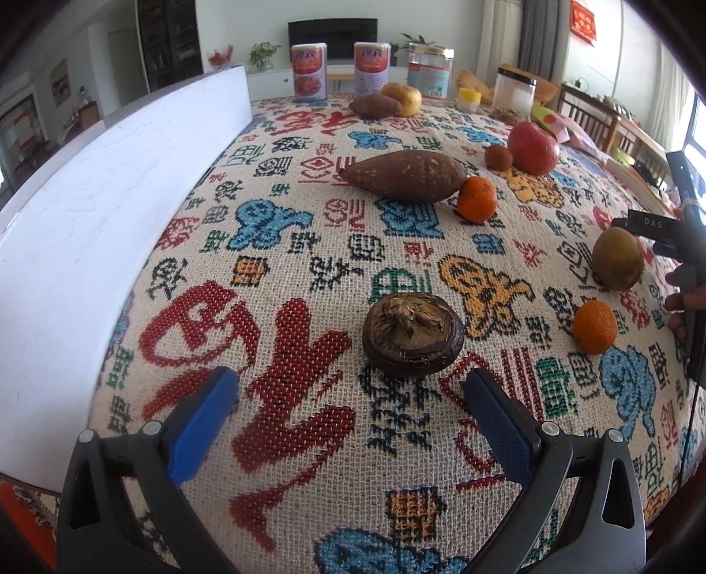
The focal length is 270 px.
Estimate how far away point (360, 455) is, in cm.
9.1
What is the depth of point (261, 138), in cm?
28.2
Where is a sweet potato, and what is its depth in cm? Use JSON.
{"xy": [404, 175], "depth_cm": 16.3}
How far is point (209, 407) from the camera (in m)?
0.080
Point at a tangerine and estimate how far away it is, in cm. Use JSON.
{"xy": [477, 198], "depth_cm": 15.7}
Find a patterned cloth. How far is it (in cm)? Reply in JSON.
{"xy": [309, 247], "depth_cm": 15.9}
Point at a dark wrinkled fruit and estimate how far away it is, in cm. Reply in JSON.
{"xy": [414, 334], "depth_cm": 9.8}
